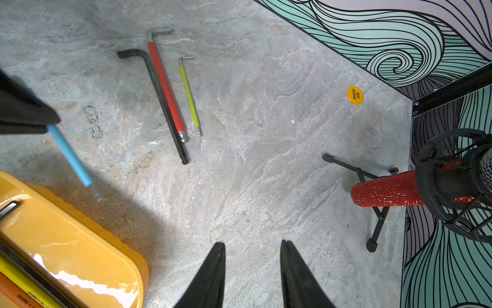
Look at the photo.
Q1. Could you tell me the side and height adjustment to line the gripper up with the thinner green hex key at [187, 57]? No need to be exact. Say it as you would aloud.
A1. Thirteen centimetres to the left / nine centimetres up

